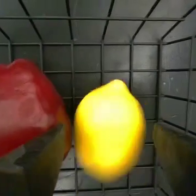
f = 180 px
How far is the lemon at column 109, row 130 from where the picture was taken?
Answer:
108 millimeters
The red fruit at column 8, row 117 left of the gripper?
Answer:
Yes
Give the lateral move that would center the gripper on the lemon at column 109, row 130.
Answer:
1 millimeter to the left
